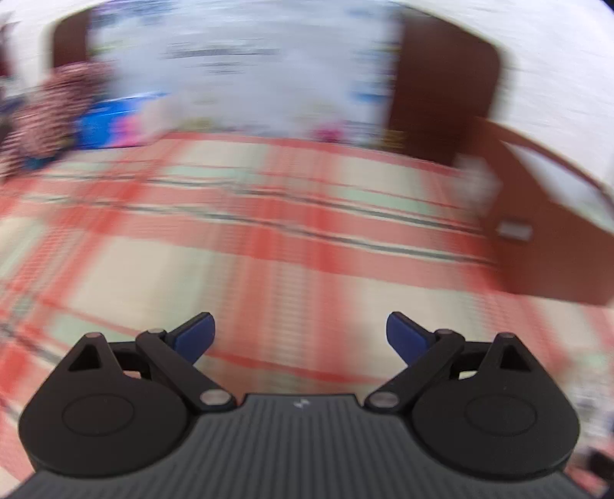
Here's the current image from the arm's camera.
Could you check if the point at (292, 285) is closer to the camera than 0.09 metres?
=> no
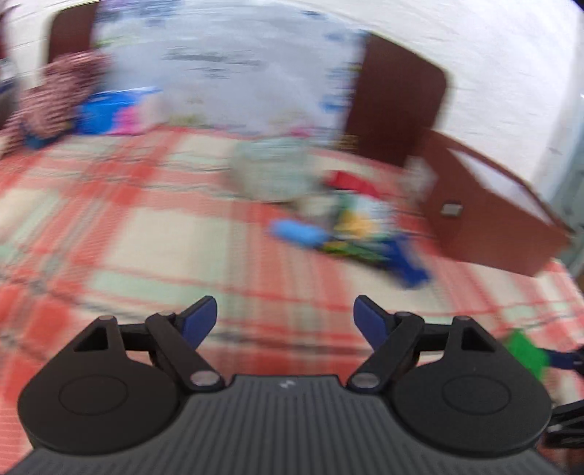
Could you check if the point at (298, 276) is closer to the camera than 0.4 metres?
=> yes
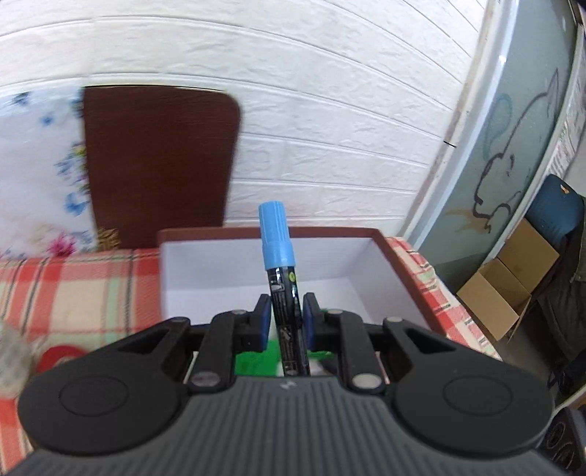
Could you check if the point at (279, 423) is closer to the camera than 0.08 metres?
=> yes
